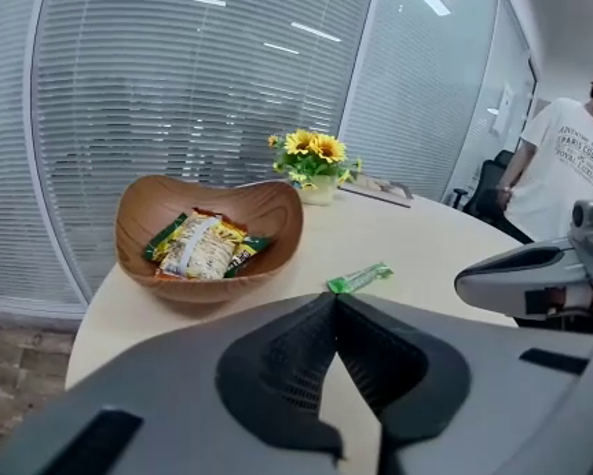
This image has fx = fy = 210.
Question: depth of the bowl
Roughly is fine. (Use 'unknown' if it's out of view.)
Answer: 21 centimeters

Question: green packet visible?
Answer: yes

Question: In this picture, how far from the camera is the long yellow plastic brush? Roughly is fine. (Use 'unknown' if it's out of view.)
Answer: unknown

